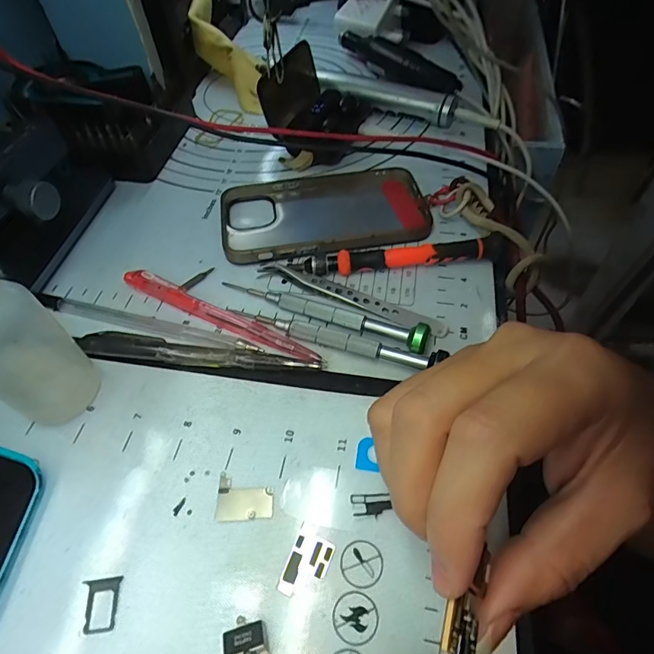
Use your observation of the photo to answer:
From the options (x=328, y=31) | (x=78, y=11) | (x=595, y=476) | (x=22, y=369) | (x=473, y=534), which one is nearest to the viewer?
(x=473, y=534)

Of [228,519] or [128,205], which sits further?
[128,205]

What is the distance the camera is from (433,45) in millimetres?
438

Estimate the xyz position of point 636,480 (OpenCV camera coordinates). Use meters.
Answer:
(0.100, 0.049, 0.140)

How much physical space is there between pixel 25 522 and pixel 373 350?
0.171m

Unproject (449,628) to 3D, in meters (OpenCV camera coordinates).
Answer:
(0.035, 0.086, 0.123)

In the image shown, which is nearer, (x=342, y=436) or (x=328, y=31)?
(x=342, y=436)

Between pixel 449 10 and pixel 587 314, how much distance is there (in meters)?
0.675

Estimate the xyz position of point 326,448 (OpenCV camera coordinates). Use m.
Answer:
(0.000, 0.056, 0.202)

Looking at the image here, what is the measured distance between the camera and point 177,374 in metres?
0.228

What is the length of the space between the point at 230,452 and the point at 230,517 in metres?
0.029

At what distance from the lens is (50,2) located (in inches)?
13.07

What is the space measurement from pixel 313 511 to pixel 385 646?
54 millimetres

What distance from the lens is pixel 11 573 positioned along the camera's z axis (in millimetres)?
174

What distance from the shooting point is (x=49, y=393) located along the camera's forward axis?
0.655 feet

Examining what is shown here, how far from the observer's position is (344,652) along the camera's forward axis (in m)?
0.157

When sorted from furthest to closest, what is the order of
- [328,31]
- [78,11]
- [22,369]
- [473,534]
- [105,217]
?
[328,31] > [78,11] > [105,217] > [22,369] > [473,534]

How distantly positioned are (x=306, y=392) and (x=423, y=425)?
9.4 centimetres

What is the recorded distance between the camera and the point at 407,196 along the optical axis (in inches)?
11.86

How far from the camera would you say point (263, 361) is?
0.728ft

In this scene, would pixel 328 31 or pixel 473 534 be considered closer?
pixel 473 534

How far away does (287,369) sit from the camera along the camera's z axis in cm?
22.3

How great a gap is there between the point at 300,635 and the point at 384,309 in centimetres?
15.5
